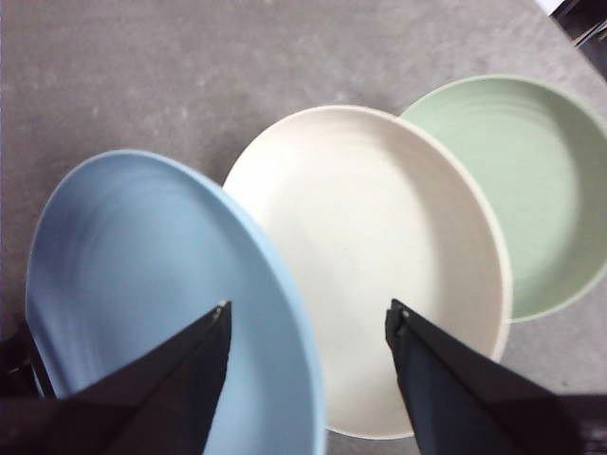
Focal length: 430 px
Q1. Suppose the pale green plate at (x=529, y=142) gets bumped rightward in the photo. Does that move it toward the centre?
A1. No.

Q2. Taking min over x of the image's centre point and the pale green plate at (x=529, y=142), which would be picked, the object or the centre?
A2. The centre.

